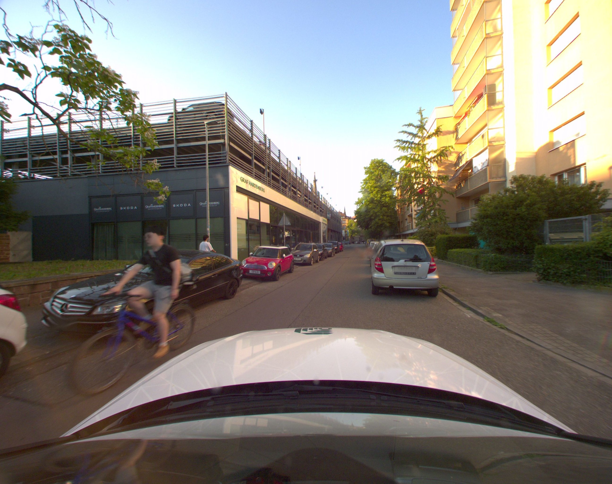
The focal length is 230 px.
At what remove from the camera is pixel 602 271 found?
6.02m

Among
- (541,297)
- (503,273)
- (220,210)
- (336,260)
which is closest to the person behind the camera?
(541,297)

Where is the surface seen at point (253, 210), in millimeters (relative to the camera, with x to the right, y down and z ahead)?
(-3841, -2012, 15527)

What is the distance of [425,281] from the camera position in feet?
19.5

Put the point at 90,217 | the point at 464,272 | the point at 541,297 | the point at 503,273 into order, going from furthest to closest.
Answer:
the point at 90,217, the point at 464,272, the point at 503,273, the point at 541,297

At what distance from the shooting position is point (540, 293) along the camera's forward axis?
19.5 ft

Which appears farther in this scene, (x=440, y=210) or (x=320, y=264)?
(x=440, y=210)

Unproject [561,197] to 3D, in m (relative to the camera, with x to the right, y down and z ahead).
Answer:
(10.13, -1.69, 9.22)

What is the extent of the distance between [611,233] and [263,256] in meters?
10.9

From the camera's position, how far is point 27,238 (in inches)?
566

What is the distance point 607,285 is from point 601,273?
430 mm

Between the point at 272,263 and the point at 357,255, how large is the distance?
17913 millimetres

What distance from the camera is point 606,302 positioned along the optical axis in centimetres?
485

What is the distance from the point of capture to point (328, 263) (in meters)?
16.5

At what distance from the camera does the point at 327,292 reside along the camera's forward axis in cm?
706

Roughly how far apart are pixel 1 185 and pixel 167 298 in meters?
14.5

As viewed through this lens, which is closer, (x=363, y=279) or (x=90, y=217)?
(x=363, y=279)

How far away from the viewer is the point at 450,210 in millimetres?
23791

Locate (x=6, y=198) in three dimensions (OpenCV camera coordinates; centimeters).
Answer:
(-1446, -198, 1089)

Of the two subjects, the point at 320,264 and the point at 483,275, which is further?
the point at 320,264

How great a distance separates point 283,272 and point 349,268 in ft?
13.3

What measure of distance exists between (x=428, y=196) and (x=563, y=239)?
47.5 ft

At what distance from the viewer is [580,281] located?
6341 millimetres
